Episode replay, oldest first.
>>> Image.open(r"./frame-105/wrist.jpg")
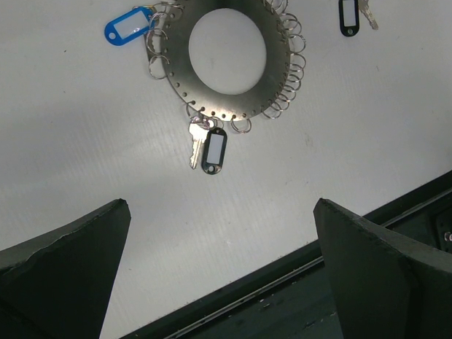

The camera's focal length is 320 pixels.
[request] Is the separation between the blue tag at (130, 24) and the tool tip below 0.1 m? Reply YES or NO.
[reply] NO
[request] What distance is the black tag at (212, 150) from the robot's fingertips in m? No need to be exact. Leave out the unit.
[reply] 0.18
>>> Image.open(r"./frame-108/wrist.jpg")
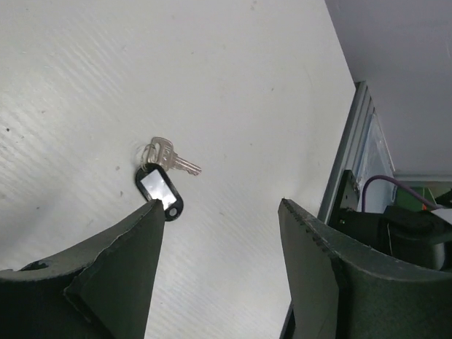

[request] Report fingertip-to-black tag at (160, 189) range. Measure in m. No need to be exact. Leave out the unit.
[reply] 0.09
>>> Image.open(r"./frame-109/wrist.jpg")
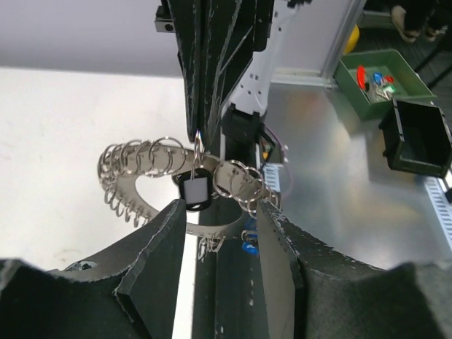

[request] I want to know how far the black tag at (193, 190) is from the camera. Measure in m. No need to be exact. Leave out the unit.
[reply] 0.19
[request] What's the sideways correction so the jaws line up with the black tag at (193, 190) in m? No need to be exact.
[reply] 0.02 to the left
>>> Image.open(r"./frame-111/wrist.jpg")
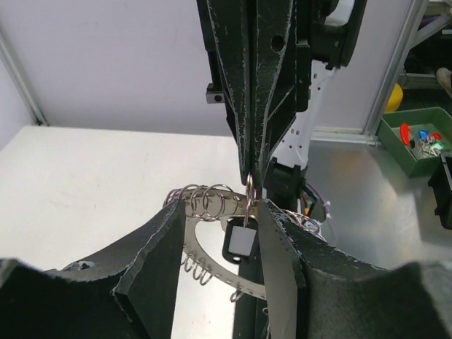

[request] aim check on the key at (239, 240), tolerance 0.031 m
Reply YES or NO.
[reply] NO
